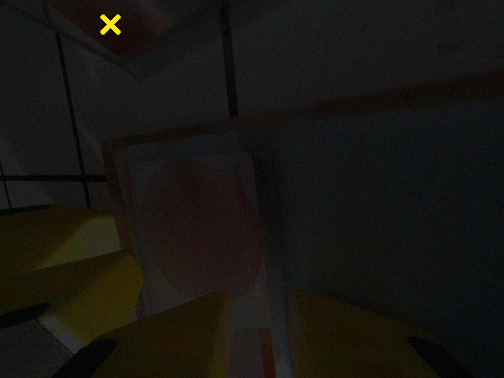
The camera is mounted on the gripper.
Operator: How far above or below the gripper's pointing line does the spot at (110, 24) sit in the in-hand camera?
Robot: 0.077 m up
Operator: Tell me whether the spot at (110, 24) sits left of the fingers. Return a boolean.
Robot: true
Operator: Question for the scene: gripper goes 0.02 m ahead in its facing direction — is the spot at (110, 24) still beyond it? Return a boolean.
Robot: true
